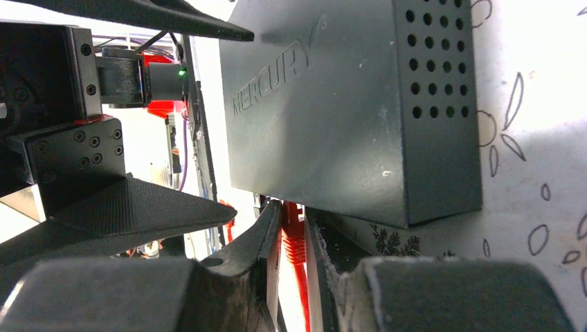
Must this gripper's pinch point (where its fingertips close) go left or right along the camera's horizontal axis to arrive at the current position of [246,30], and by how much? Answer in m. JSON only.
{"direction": "left", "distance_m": 0.020}

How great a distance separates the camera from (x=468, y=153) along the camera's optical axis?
7.0cm

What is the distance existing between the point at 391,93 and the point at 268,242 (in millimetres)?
55

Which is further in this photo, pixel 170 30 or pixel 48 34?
pixel 48 34

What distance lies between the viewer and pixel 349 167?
0.254ft

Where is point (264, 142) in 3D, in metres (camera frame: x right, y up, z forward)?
(-0.014, 0.012, 0.133)

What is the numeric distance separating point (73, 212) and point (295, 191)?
0.120 m

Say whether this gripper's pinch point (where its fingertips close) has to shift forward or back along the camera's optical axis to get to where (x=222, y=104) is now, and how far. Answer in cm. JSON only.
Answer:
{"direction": "forward", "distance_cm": 17.1}

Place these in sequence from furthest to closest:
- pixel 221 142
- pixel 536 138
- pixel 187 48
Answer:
pixel 187 48 > pixel 221 142 > pixel 536 138

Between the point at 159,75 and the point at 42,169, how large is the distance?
0.390 meters

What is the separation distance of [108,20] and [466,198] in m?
0.124

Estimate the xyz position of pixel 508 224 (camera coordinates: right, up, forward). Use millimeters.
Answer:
(48, -12, 67)

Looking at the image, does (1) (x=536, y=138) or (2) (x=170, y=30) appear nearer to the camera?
(1) (x=536, y=138)

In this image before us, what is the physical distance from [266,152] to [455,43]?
0.084 metres

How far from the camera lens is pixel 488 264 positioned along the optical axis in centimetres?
3.3

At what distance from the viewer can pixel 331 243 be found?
0.089 m

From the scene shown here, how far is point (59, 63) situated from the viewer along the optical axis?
14.7 centimetres

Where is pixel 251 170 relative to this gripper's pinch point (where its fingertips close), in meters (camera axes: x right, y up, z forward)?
(-0.022, 0.018, 0.006)

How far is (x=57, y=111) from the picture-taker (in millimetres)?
152

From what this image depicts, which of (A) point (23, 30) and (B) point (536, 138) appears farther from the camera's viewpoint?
(A) point (23, 30)

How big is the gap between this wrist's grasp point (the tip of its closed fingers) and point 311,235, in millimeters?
51

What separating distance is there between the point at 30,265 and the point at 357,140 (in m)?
0.143

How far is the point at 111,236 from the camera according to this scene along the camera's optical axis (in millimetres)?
138

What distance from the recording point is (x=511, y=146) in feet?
0.212

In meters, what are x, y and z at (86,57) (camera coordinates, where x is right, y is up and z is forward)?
(-0.107, 0.057, 0.151)

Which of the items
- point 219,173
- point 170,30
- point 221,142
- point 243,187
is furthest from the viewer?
point 219,173

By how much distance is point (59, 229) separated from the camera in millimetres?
138
